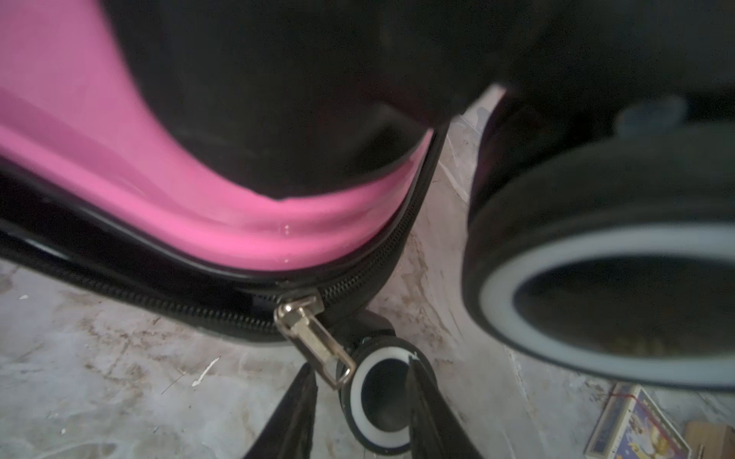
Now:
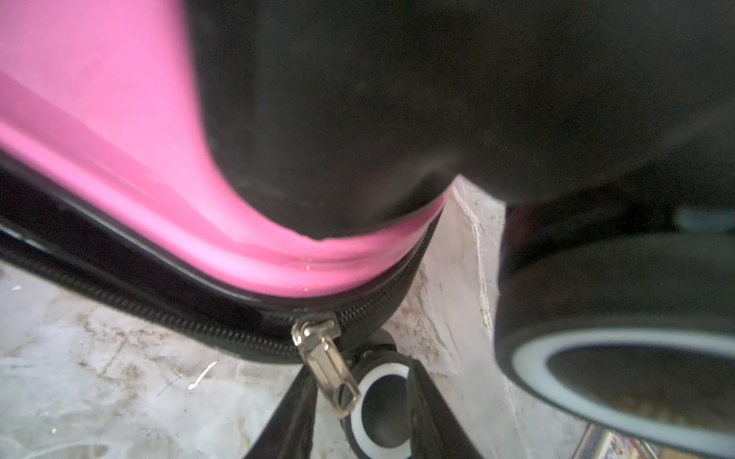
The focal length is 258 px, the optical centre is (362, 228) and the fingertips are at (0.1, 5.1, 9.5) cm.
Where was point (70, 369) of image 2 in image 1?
[77, 371]
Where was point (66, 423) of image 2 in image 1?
[74, 423]
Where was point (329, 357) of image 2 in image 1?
[313, 332]
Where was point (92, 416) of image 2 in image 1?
[99, 416]
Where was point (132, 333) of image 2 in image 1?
[135, 334]
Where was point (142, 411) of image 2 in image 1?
[147, 409]
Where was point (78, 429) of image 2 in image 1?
[86, 429]
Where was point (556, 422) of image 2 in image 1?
[570, 404]
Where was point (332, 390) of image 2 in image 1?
[321, 363]
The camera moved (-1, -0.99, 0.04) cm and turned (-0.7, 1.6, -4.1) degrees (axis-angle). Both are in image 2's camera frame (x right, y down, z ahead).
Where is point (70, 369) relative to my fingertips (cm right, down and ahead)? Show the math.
Match in image 1: (77, 371)
Lens distortion: small
Without the rotation = (77, 371) rotated by (0.7, -1.6, 4.1) degrees = (53, 350)
Shift in y = 350 - 369 = -19 px
Pixels from centre = 350 - 228 = 122 px
Depth = (focal length · move down - pixels from centre · move ahead) / shift = (258 · (-0.99) - 122 · 0.04) / (-19) = (-255.42 - 4.88) / (-19) = -260.3 / (-19) = 13.7 cm
Right of the camera ≈ -15.5 cm
Down from the camera ≈ 7.0 cm
From the fingertips = (right, down, depth) - fingertips = (-15.5, 7.0, 13.7) - (0.1, 5.1, 9.5) = (-15.6, 1.9, 4.2) cm
Would closing now pinch that exact spot? no
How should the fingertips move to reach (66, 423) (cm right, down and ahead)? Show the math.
Match in image 1: (74, 423)
Lens distortion: small
Without the rotation = (74, 423) rotated by (0.7, -1.6, 4.1) degrees = (46, 403)
Shift in x = 46 - 66 = -20 px
Pixels from centre = 46 - 362 = -316 px
Depth = (focal length · move right - pixels from centre · move ahead) / shift = (258 · (-1) - (-316) · 0.04) / (-20) = (-258 - (-12.64)) / (-20) = -245.36 / (-20) = 12.3 cm
Right of the camera ≈ -14.1 cm
Down from the camera ≈ 8.7 cm
From the fingertips = (right, down, depth) - fingertips = (-14.1, 8.7, 12.3) - (0.1, 5.1, 9.5) = (-14.2, 3.6, 2.8) cm
Would closing now pinch that exact spot? no
